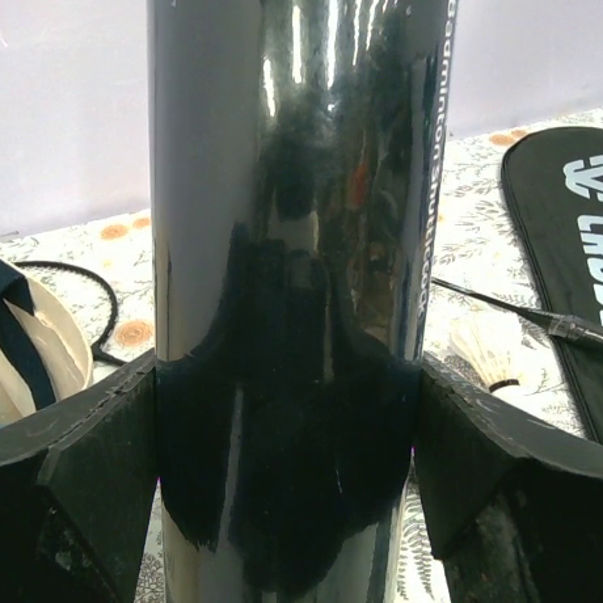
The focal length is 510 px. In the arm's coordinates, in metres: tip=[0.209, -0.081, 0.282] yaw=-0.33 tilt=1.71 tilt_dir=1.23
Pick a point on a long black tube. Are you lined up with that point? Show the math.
Long black tube: pixel (299, 88)
Going straight down, the gripper lands at: (287, 359)
Offset right in the image ≈ 0.008 m
Offset up in the image ≈ -0.013 m, ignoring height (the point only appears above the landing spot because of the viewpoint)
Image right, in the arm's axes = (cos(yaw), sin(yaw)) = (cos(-0.33), sin(-0.33)) = (0.946, -0.324)
Image up, in the arm's axes = (-sin(yaw), cos(yaw)) = (0.324, 0.946)
Move = offset right · image right + offset up · image up = 0.008 · (0.946, -0.324) + (-0.013) · (0.324, 0.946) = (0.003, -0.015) m
Goal = tip + move = (0.209, -0.081) + (0.003, -0.015) = (0.212, -0.096) m
Length of the move = √(0.003² + (-0.015)²) = 0.015 m
Lined up (within 0.02 m)? 0.015 < 0.02, so yes
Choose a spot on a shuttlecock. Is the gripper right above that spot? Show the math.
Shuttlecock: pixel (485, 337)
Going straight down, the gripper lands at: (287, 359)
Offset right in the image ≈ 0.155 m
Offset up in the image ≈ 0.214 m
Image right, in the arm's axes = (cos(yaw), sin(yaw)) = (cos(-0.33), sin(-0.33)) = (0.946, -0.324)
Image up, in the arm's axes = (-sin(yaw), cos(yaw)) = (0.324, 0.946)
Move = offset right · image right + offset up · image up = 0.155 · (0.946, -0.324) + 0.214 · (0.324, 0.946) = (0.216, 0.152) m
Goal = tip + move = (0.209, -0.081) + (0.216, 0.152) = (0.425, 0.071) m
Length of the move = √(0.216² + 0.152²) = 0.264 m
Lined up (within 0.02 m)? 0.264 ≥ 0.02, so no
